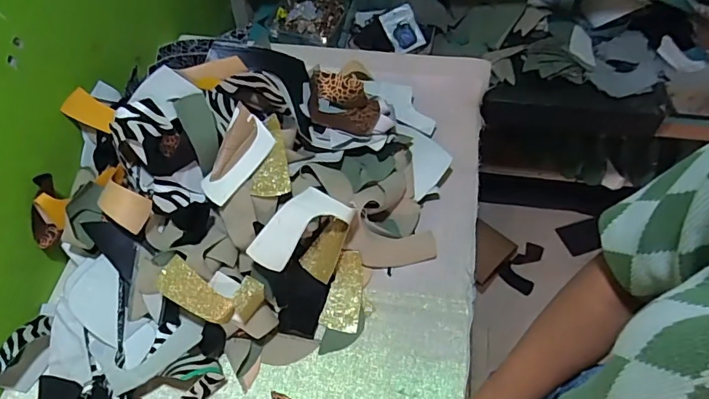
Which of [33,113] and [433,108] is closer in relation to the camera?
[33,113]

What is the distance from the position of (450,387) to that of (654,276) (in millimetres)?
322

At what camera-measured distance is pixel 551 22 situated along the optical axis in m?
1.142

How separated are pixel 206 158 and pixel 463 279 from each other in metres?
0.397

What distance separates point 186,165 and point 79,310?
24.7 cm

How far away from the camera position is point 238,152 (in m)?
0.636

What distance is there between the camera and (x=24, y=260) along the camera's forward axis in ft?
2.000

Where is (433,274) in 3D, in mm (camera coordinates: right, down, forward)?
(112, 110, 709)

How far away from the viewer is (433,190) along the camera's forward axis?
758mm

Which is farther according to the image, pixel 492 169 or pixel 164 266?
pixel 492 169

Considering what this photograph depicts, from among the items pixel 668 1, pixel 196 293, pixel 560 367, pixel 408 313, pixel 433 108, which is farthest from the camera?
pixel 668 1

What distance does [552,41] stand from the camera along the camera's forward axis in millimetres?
1117

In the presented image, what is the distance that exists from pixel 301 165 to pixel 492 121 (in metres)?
0.554

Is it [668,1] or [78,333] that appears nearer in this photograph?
[78,333]

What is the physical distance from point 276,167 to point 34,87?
33.1 cm

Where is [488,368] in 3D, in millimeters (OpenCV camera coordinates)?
(368, 470, 1361)

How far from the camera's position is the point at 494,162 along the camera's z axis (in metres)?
1.465

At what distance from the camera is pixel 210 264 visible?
59.7 cm

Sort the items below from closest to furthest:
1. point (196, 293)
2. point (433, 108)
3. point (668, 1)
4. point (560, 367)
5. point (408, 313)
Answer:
point (560, 367) → point (196, 293) → point (408, 313) → point (433, 108) → point (668, 1)

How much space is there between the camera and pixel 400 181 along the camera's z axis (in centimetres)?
71.6

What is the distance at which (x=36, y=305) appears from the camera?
636 mm

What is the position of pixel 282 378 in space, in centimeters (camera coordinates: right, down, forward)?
(-9.5, 23.6, 61.5)

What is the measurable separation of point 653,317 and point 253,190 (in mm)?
458
